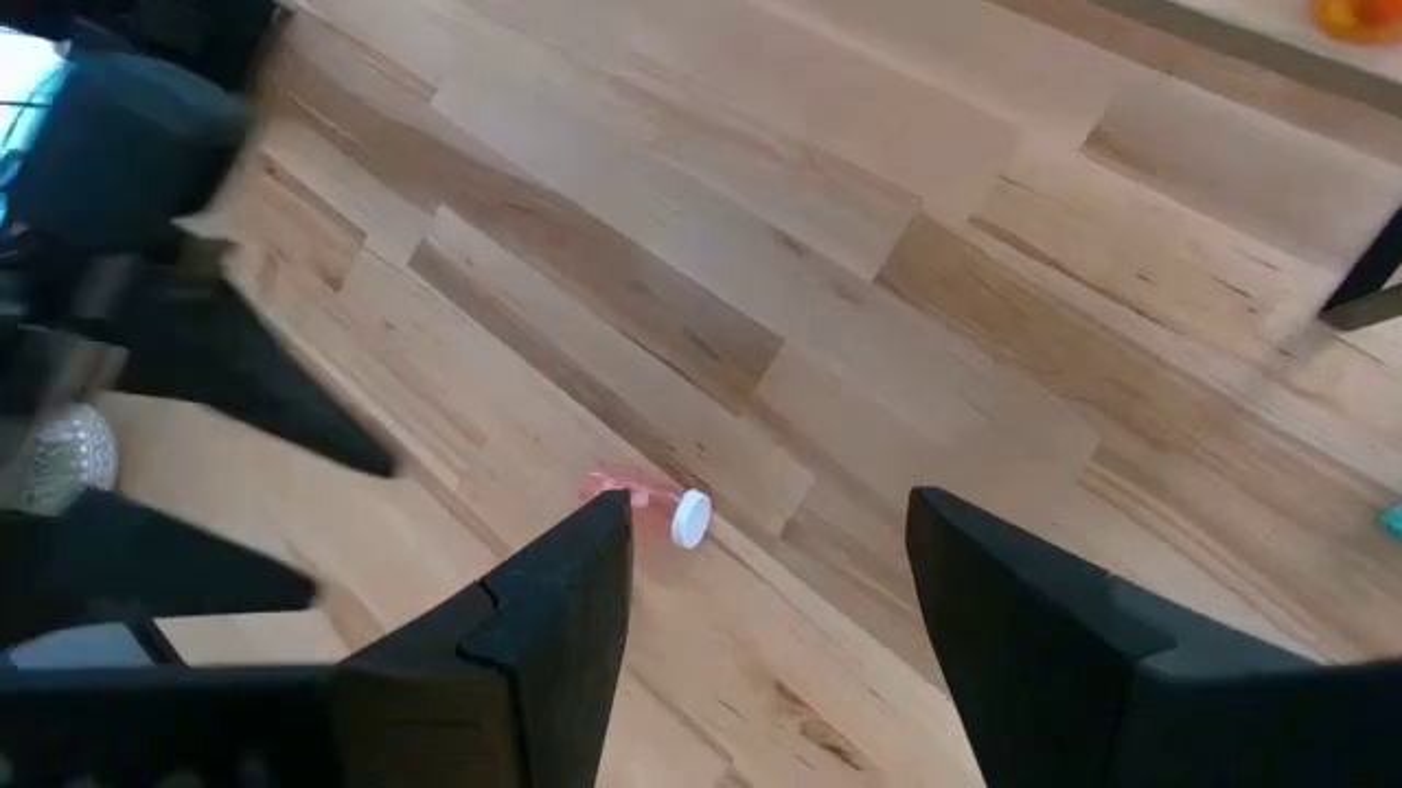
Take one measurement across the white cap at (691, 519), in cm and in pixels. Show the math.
Actual size: about 2.7 cm
Endpoints: (680, 546), (702, 494)
Size in the image = sqrt((702 - 680)^2 + (546 - 494)^2) = 56 px
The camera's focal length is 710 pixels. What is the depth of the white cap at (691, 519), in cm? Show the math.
Depth = focal length * actual size / size in the image = 710 * 2.7 / 56 = 34.2 cm
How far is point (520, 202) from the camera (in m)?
0.404
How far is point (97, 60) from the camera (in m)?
0.157
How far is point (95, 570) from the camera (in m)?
0.185
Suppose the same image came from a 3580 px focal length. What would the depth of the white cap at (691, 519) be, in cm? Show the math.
Depth = focal length * actual size / size in the image = 3580 * 2.7 / 56 = 172.6 cm
